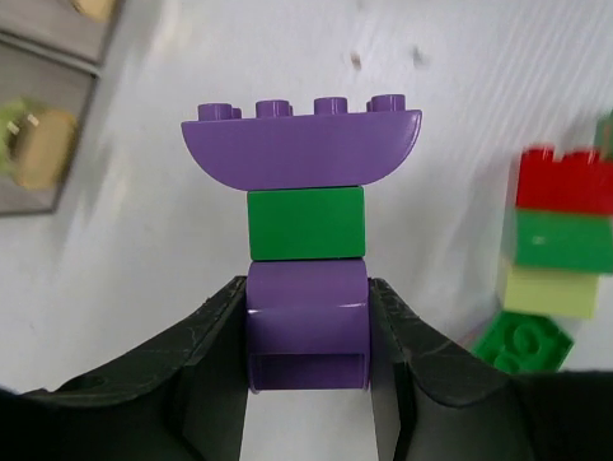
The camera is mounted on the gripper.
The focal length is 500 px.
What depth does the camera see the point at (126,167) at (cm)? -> 25.7cm
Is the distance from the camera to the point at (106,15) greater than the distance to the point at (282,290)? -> yep
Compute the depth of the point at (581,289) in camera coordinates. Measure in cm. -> 17.4cm
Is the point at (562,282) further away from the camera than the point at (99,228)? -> nope
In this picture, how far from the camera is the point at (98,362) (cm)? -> 27.0cm
